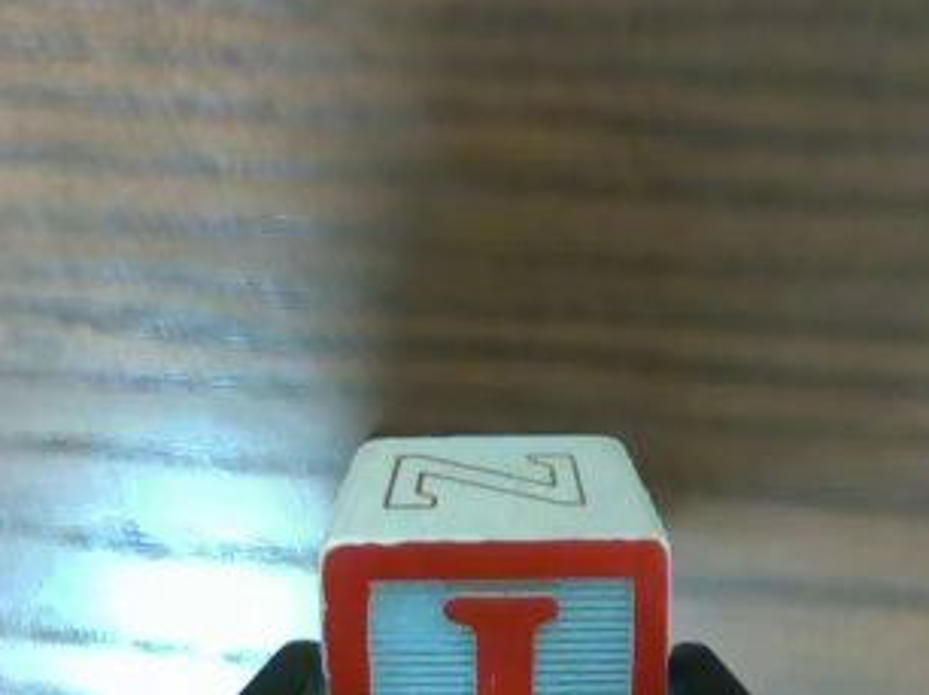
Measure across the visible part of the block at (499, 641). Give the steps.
True size ≈ 2.8 cm
Opposite edges: (326, 641), (666, 641)
Size in the image = 666 − 326 = 340 px
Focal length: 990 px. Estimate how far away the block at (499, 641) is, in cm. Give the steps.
Depth = focal length × true size / size in the image = 990 × 2.8 / 340 = 8.2 cm
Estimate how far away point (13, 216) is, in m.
0.109
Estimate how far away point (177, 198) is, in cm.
10.8
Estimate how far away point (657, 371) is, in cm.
11.1
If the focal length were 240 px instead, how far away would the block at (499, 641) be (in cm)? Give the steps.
Depth = focal length × true size / size in the image = 240 × 2.8 / 340 = 2.0 cm
